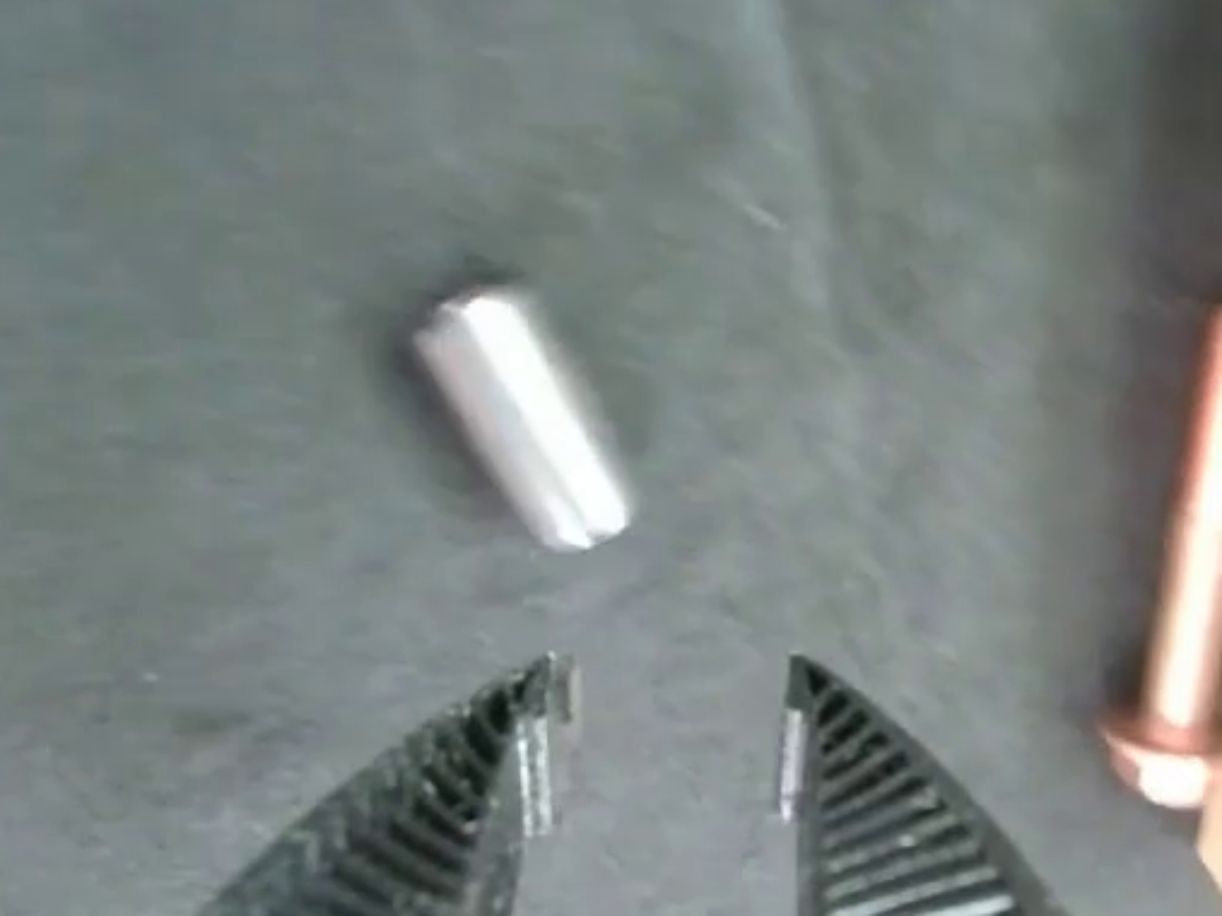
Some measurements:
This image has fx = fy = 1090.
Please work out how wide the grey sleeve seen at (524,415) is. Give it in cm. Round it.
2 cm
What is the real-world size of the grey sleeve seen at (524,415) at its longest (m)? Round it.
0.05 m
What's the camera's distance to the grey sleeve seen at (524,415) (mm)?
177 mm
